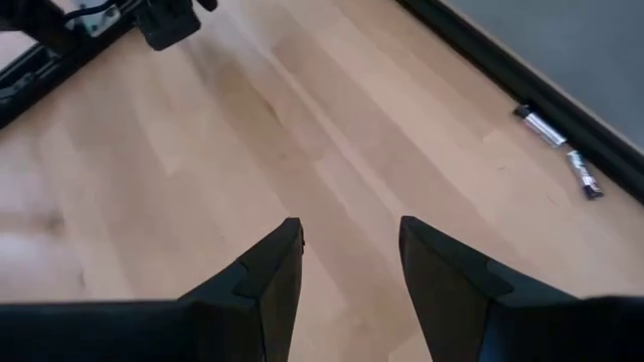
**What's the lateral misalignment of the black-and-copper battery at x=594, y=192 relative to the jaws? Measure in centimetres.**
right by 21.6 cm

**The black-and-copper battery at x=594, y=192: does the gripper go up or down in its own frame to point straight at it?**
down

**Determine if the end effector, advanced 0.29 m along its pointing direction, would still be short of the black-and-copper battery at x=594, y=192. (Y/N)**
N

